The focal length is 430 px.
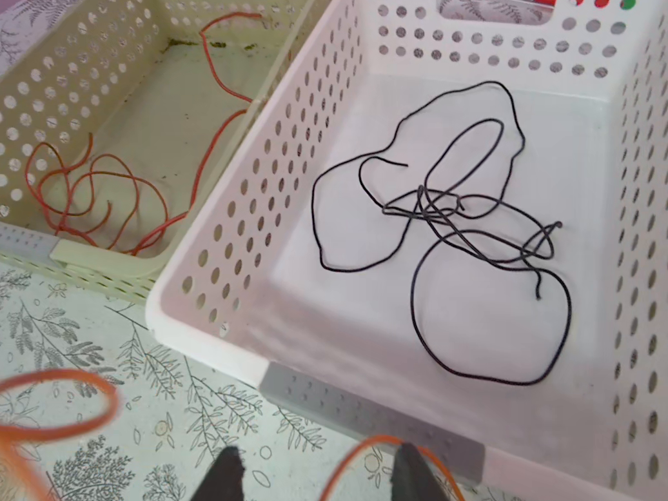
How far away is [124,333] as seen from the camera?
0.915 feet

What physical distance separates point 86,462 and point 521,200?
29.8 centimetres

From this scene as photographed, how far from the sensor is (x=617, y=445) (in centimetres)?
19.2

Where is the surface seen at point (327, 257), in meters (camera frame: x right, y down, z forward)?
(-0.005, 0.003, 0.285)

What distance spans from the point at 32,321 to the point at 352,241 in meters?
0.224

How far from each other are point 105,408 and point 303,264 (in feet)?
0.464

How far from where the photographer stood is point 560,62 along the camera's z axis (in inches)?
12.37

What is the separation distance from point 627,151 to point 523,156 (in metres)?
0.060

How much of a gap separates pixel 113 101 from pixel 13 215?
131 mm

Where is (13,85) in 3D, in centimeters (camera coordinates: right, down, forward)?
(-23.8, -11.5, 30.5)

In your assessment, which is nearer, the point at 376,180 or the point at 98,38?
the point at 376,180

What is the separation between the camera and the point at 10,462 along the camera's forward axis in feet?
0.806

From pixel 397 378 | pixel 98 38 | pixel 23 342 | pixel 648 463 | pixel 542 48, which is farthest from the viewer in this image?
pixel 98 38

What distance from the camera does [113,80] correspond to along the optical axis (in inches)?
15.26

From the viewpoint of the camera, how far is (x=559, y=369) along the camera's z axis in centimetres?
23.3

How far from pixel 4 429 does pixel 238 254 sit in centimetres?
16.8

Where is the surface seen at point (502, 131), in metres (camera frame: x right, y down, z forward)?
(0.123, -0.083, 0.321)

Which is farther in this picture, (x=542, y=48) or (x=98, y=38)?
(x=98, y=38)

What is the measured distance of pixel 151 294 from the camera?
0.188m

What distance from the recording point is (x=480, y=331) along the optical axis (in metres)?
0.248

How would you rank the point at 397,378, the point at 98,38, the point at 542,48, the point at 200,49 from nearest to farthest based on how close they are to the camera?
the point at 397,378 → the point at 542,48 → the point at 98,38 → the point at 200,49

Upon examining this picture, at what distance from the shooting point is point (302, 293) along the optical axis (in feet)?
0.898
